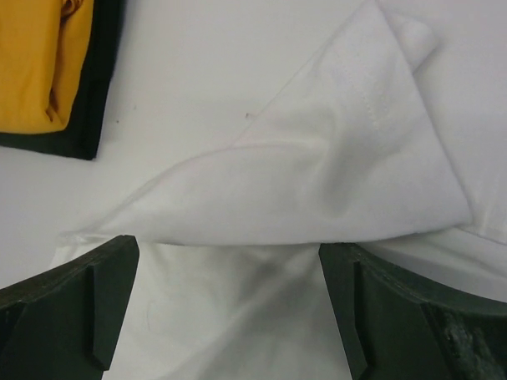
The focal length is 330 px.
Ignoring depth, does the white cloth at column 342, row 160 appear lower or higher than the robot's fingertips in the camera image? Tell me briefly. In the camera image, the white cloth at column 342, row 160 appears higher than the robot's fingertips.
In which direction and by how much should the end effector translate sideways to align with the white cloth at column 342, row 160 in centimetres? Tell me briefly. Should be 5.0 cm to the right.
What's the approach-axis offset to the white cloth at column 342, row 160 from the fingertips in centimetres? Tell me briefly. 2.4 cm.
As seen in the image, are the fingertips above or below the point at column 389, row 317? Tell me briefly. In the image, the fingertips are above the point at column 389, row 317.
